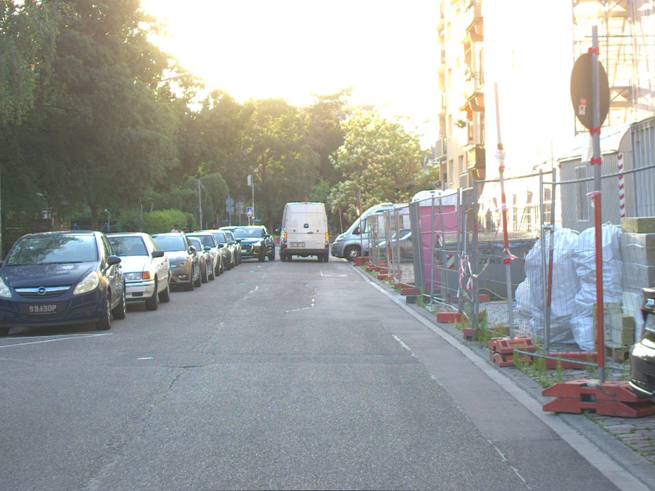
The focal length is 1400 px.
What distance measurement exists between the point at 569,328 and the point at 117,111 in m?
29.7

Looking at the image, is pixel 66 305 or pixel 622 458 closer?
pixel 622 458

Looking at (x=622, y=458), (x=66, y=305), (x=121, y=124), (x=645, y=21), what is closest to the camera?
(x=622, y=458)

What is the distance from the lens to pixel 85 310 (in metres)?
19.6

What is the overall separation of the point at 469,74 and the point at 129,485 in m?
73.3

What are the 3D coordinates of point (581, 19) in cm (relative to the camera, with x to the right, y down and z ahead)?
(573, -508, 3173)

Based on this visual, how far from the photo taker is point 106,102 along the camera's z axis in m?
43.3

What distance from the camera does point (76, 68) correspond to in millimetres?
41698

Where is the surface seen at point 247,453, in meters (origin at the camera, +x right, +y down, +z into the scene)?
(-0.53, 1.36, 9.19)

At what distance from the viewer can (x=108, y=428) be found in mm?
10444

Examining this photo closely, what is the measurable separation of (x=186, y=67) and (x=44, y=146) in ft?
92.0

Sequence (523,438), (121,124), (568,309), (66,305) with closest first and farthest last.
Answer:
(523,438) → (568,309) → (66,305) → (121,124)

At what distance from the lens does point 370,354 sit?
16274 millimetres

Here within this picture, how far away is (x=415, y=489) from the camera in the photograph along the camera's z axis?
8.05 metres

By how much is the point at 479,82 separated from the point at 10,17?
46.6 metres

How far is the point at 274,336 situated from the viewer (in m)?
18.8

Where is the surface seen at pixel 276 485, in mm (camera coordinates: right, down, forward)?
(-297, 1401, 8238)

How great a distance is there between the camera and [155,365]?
1529 cm

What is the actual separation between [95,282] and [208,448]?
10688 millimetres

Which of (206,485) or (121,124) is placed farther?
(121,124)

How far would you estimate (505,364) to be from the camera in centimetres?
1492

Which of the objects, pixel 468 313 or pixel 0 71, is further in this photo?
pixel 0 71

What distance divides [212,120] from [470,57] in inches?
682
